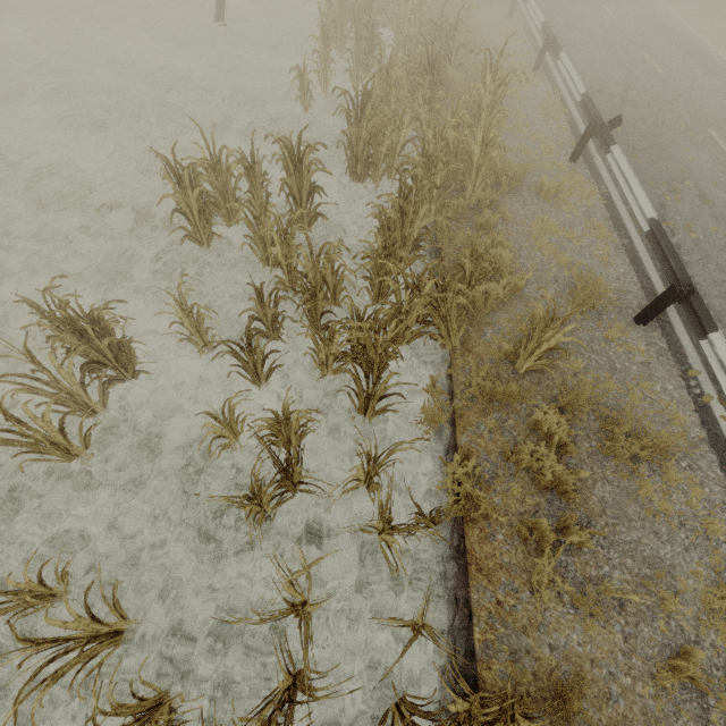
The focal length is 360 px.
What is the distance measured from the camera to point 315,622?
4102 mm

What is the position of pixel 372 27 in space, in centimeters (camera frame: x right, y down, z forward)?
(26, -918, 995)

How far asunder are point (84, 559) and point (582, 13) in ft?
74.1

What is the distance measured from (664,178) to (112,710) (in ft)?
41.4

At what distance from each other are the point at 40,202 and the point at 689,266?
41.5ft

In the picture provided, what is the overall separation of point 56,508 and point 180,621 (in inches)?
83.3

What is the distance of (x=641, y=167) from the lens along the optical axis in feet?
28.3

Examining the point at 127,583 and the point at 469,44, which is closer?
the point at 127,583

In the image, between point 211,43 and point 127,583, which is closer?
point 127,583

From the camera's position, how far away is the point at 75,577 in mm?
4141

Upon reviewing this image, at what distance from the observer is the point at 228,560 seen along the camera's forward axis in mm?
4340

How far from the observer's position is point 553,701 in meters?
3.48

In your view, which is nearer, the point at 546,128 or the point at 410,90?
the point at 410,90

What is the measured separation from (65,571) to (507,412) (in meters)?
5.60

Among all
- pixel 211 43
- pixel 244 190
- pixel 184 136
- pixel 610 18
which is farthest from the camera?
pixel 610 18

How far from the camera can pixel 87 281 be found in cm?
628

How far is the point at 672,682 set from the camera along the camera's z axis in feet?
12.2

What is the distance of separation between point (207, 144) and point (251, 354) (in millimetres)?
3663

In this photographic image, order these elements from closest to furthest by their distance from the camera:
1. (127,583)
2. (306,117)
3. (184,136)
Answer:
(127,583) → (184,136) → (306,117)

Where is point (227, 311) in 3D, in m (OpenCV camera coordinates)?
(-2.31, -0.88, 6.18)

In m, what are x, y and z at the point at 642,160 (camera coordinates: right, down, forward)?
(6.78, -4.91, 8.80)

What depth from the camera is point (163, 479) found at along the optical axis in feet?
15.6

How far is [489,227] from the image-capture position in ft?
23.6
